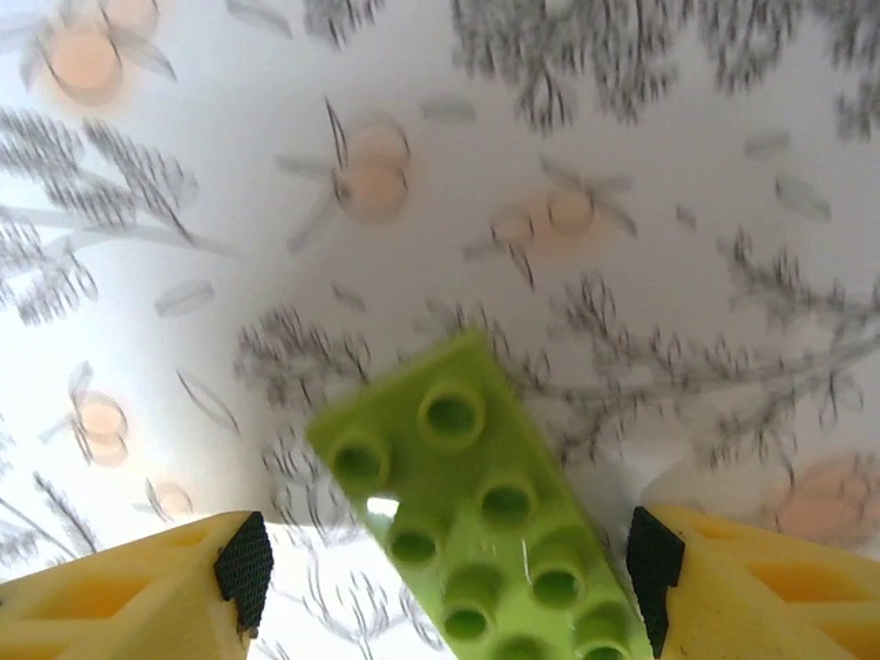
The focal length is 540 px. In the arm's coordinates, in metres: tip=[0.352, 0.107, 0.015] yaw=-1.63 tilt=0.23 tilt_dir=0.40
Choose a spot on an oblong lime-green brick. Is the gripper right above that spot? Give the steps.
Oblong lime-green brick: at (475, 523)
Where the gripper would land: (450, 534)
Error right in the image: about 0.005 m
Error up in the image: about 0.006 m
Image right, in the arm's axes = (cos(yaw), sin(yaw)) = (cos(-1.63), sin(-1.63)) = (-0.059, -0.998)
Image up, in the arm's axes = (-sin(yaw), cos(yaw)) = (0.998, -0.059)
Move = error right * image right + error up * image up = 0.005 * (-0.059, -0.998) + 0.006 * (0.998, -0.059) = (0.006, -0.005) m
Target = tip + move = (0.352, 0.107) + (0.006, -0.005) = (0.358, 0.102) m
Distance to move = sqrt(0.006^2 + (-0.005)^2) = 0.008 m
Lined up (within 0.02 m)? 0.008 < 0.02, so yes
